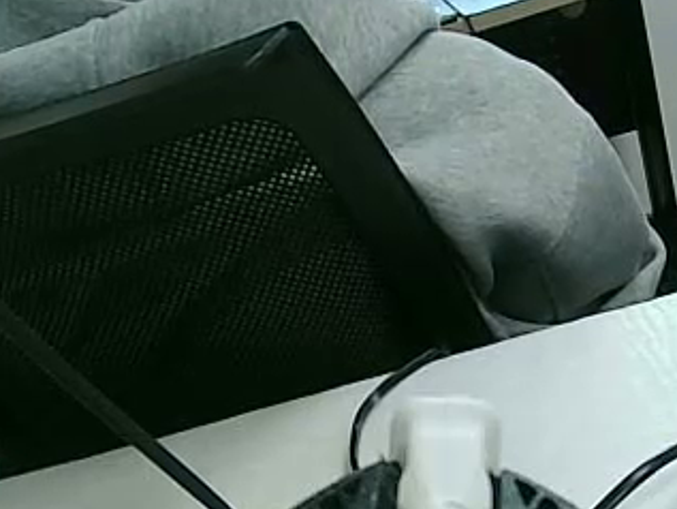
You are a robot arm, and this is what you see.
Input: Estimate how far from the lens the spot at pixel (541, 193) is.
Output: 53.7 cm
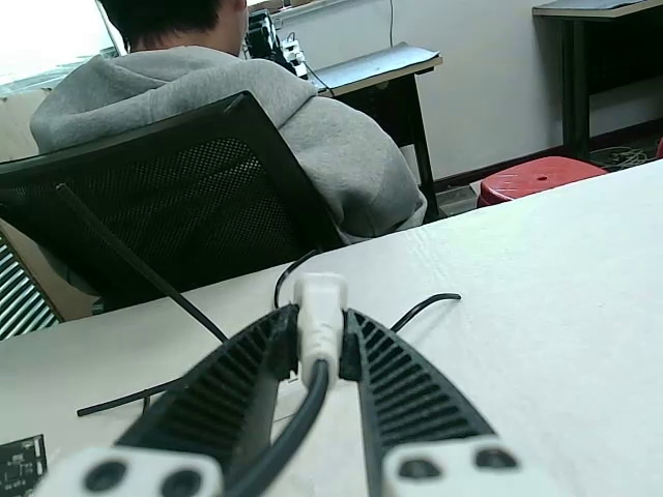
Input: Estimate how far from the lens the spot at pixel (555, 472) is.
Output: 22.3 cm
